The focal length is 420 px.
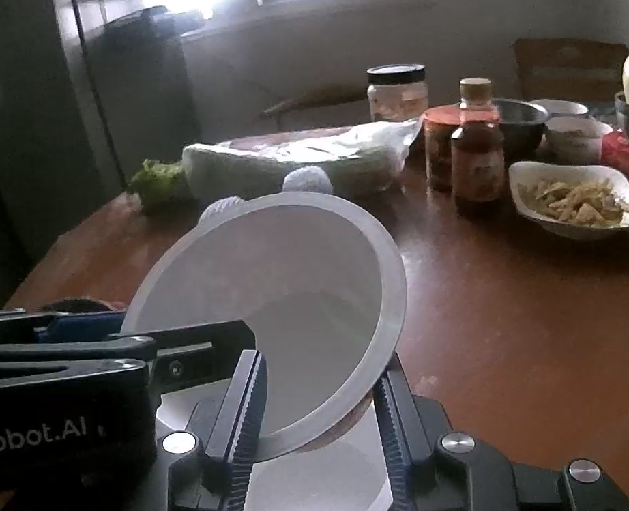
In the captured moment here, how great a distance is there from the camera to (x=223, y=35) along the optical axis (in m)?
1.343

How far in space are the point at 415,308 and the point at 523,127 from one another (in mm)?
368

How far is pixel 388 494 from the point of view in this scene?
0.509 feet

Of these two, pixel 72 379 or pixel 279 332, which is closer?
pixel 72 379

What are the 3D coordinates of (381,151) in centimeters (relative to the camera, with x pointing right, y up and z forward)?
(7.8, 12.3, 48.1)

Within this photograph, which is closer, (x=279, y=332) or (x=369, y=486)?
(x=279, y=332)

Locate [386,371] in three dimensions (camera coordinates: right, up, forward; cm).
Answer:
(1.9, -3.0, 10.6)

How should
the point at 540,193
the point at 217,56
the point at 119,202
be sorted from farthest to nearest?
the point at 217,56 > the point at 119,202 > the point at 540,193

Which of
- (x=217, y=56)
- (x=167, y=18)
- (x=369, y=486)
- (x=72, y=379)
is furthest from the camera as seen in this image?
(x=217, y=56)

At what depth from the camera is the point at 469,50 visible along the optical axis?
49.24 inches

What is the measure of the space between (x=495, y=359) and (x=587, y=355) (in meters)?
0.074

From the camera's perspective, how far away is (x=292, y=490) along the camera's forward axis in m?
0.210

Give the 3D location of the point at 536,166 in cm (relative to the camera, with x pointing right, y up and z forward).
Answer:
(28.0, 11.2, 47.0)

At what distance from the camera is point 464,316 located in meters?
0.324

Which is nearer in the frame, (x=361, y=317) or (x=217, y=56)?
(x=361, y=317)

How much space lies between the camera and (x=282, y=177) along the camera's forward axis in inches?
19.56

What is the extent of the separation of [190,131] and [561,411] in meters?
1.467

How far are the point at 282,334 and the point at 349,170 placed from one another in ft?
1.126

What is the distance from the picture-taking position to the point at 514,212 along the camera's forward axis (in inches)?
17.53

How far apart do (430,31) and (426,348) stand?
4.241ft

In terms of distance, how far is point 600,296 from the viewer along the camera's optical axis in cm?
30.7

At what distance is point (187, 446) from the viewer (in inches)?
2.98

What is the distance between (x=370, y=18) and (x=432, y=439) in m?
1.459
